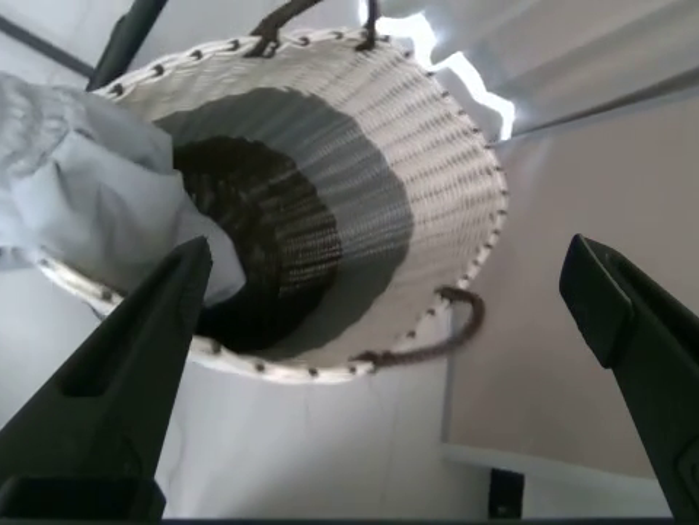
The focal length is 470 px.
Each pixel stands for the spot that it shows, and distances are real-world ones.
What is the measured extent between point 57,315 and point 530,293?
3.013ft

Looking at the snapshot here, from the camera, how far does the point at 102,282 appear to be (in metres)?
0.34

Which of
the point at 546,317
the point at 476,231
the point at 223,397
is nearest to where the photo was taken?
the point at 476,231

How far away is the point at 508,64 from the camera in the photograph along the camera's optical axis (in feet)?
4.22

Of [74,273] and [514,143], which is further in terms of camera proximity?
[514,143]

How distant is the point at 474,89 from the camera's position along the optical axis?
4.513 feet

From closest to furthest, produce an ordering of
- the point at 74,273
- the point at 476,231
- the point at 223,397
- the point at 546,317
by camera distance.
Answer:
the point at 74,273
the point at 476,231
the point at 223,397
the point at 546,317

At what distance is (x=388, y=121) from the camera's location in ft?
2.03

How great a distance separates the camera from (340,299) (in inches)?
27.93

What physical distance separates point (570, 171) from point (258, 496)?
3.176ft

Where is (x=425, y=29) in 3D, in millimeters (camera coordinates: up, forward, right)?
(601, 1219, 197)

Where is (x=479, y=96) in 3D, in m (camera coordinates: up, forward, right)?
(0.489, 1.394, 0.384)

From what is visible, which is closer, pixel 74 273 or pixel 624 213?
pixel 74 273

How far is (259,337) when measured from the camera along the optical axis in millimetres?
727

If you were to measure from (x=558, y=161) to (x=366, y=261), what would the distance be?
67.4 cm

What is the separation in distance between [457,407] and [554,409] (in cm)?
22.1

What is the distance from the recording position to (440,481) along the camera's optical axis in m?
1.09

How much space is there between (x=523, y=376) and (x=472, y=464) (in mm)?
291

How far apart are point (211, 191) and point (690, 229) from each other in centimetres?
88.8

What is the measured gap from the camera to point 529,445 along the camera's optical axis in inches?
38.11

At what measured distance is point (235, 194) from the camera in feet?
2.73

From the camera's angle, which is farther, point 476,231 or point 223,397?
point 223,397

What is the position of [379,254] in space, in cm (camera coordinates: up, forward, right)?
(1.3, 73.2, 4.6)
